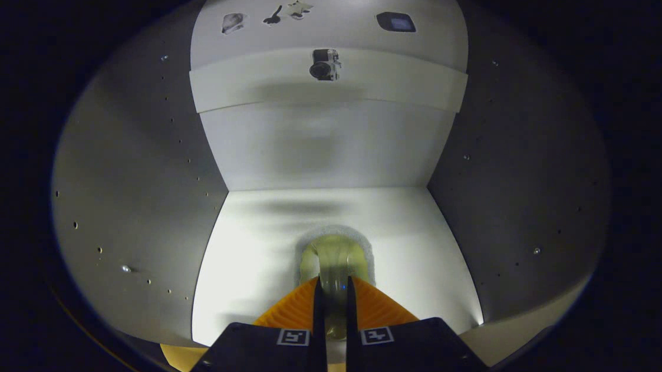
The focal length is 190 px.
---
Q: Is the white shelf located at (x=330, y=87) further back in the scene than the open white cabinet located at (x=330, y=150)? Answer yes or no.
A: No
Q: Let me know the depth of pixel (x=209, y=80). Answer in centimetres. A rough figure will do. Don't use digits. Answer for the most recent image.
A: Sixteen centimetres
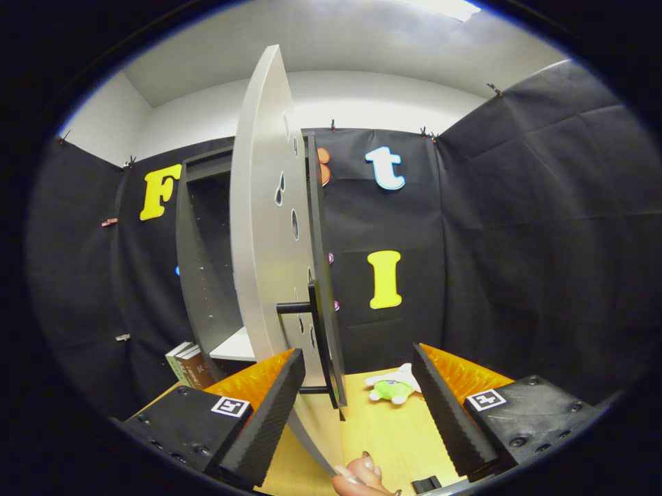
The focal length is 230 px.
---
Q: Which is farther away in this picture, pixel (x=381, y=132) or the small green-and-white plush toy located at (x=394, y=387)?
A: Pixel (x=381, y=132)
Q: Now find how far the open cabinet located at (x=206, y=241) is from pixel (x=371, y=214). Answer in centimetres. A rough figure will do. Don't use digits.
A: Seventy-eight centimetres
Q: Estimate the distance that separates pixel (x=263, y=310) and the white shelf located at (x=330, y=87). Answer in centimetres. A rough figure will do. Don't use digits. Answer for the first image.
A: Thirty centimetres
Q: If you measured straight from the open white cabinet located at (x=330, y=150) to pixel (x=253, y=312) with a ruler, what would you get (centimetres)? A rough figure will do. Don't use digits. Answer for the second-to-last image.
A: Twenty-five centimetres
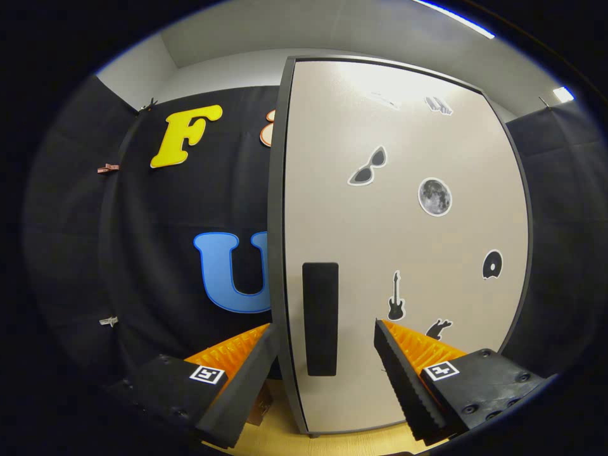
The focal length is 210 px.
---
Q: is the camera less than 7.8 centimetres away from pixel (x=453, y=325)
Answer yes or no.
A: No
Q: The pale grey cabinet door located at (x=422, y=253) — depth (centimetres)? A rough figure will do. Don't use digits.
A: Nineteen centimetres
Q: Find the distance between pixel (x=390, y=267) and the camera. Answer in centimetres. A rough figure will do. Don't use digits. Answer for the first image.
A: Twenty-one centimetres
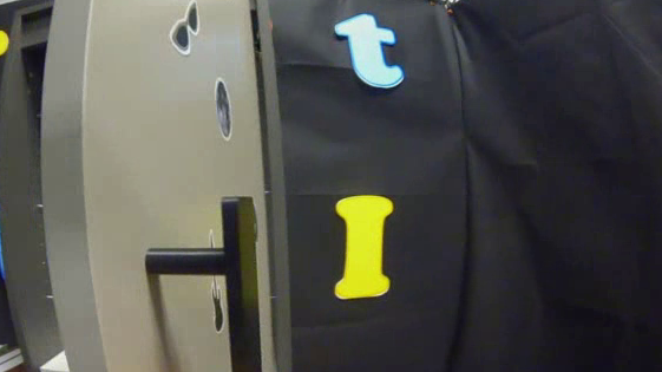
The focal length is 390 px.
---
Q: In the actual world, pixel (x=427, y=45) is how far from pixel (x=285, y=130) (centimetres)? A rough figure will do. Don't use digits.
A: Sixty-five centimetres
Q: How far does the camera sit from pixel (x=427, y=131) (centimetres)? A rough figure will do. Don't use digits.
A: One hundred twenty-three centimetres
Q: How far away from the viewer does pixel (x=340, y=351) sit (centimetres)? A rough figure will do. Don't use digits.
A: One hundred ten centimetres
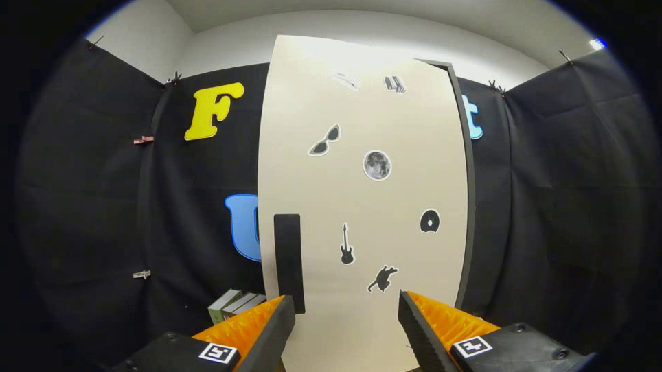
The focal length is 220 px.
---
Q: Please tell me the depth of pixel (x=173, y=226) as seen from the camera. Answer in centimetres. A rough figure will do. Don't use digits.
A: Eighty-three centimetres
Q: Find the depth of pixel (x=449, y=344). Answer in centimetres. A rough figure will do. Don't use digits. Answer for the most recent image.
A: Seven centimetres
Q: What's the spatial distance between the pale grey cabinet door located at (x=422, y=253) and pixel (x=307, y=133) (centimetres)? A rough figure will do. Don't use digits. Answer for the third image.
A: Nineteen centimetres
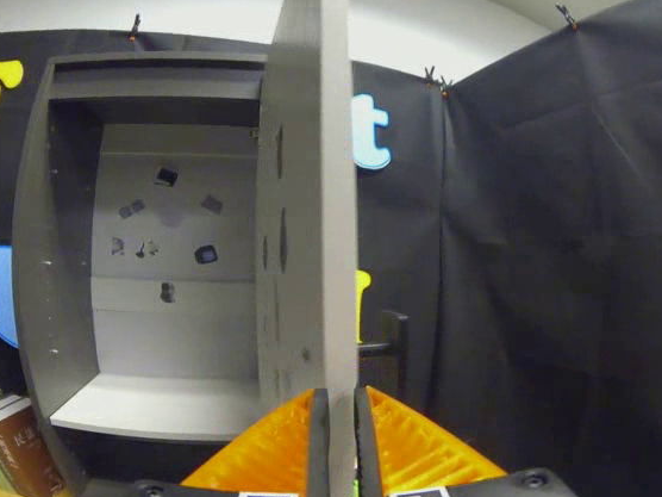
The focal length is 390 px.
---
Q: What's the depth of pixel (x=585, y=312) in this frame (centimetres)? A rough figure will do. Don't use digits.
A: Eighty-four centimetres
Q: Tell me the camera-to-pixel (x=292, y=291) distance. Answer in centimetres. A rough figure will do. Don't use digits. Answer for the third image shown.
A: Nineteen centimetres
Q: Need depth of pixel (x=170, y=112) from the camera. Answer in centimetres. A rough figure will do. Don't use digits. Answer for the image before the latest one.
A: Eighty-nine centimetres
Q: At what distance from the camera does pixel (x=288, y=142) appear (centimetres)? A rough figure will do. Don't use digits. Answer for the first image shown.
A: Twenty-five centimetres
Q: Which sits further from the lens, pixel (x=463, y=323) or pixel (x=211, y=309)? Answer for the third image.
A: Pixel (x=211, y=309)
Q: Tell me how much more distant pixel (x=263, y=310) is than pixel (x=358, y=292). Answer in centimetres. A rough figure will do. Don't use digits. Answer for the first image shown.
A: Five centimetres
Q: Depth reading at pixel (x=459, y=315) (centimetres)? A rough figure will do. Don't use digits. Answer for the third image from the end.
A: One hundred twenty-three centimetres
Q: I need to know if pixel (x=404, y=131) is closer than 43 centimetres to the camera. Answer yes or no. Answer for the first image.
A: Yes
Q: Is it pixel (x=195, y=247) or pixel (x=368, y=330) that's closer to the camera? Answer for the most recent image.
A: Pixel (x=195, y=247)
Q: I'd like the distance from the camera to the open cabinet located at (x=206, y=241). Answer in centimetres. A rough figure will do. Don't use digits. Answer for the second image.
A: Sixty-five centimetres
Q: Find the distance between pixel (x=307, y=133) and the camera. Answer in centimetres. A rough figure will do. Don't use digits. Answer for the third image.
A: Twenty centimetres
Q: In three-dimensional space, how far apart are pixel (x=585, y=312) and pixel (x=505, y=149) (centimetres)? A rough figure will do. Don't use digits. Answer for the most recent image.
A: Sixty-three centimetres
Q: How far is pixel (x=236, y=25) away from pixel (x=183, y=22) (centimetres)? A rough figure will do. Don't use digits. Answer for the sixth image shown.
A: Nineteen centimetres
